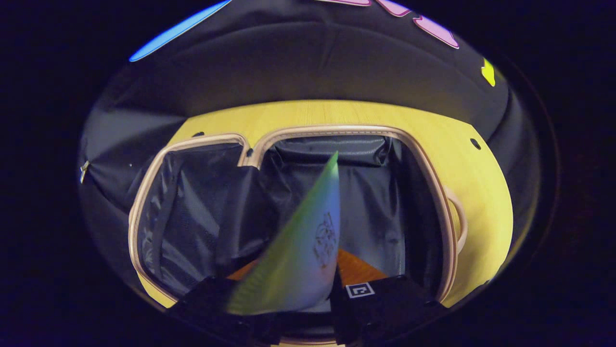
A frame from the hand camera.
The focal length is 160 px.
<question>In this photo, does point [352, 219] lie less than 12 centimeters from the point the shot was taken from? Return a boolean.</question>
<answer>false</answer>
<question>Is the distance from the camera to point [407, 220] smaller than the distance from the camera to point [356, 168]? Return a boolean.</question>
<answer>true</answer>
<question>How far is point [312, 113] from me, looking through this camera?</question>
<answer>33.0 centimeters</answer>
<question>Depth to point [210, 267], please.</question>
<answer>13.3 centimeters</answer>
